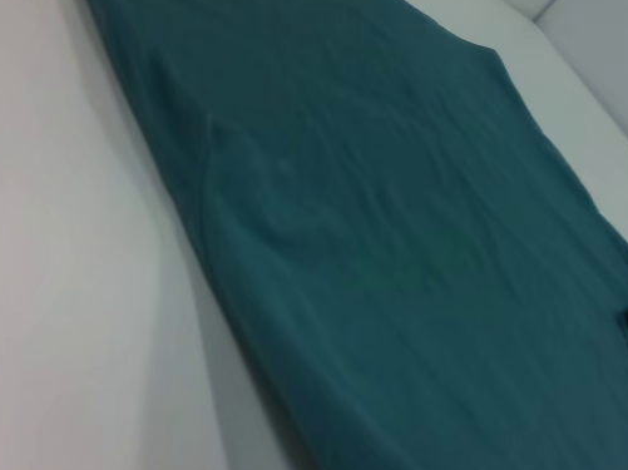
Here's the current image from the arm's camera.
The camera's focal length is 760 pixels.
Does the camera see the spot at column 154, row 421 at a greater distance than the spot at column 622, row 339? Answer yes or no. No
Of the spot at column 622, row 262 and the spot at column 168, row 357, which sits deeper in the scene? The spot at column 622, row 262
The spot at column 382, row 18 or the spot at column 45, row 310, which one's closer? The spot at column 45, row 310
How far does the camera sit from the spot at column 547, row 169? 71.7 cm
